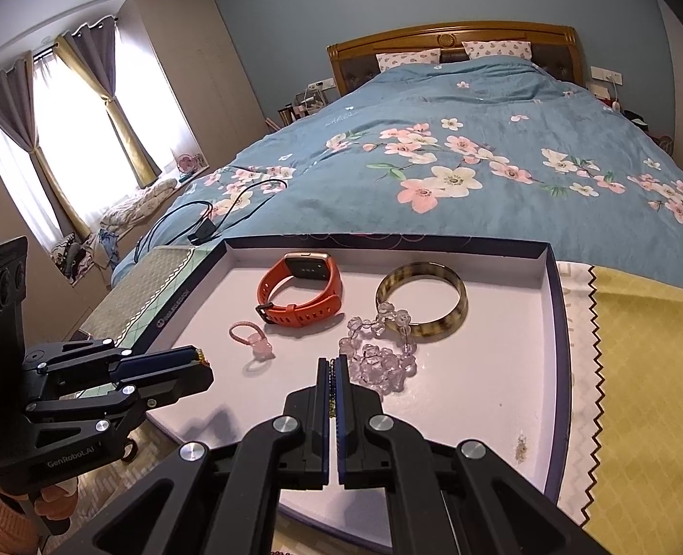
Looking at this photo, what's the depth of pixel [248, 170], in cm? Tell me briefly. Roughly 97.9 cm from the viewpoint.
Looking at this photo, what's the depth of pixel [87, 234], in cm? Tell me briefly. Roughly 160.5 cm from the viewpoint.
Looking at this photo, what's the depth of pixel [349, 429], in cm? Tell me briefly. Roughly 7.5 cm from the viewpoint.
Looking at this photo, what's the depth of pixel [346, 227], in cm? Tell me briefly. Roughly 43.9 cm from the viewpoint.
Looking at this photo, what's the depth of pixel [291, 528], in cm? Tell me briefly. Roughly 10.9 cm from the viewpoint.
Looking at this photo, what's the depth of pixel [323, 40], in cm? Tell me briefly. Roughly 181.5 cm from the viewpoint.
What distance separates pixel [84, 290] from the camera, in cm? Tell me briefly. 143.3 cm or so.
